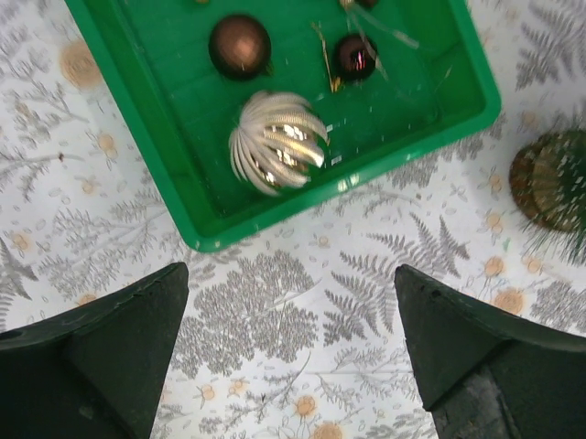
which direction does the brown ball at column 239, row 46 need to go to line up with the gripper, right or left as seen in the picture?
right
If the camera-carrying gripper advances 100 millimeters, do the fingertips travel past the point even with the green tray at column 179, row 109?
no
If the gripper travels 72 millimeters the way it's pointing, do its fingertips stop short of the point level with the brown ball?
yes
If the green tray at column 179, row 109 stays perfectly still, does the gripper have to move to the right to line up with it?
no
